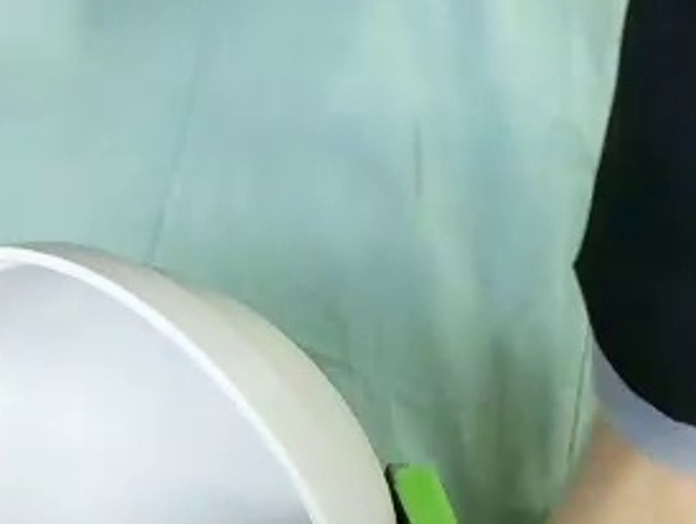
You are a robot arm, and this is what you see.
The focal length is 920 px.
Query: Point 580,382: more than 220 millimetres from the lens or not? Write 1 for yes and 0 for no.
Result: 1
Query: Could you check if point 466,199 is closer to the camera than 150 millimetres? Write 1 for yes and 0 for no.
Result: 0
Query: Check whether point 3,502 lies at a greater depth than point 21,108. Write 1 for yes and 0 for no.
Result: 0
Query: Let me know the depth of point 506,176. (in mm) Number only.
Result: 376
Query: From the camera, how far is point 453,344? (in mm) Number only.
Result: 378
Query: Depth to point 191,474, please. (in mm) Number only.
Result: 164
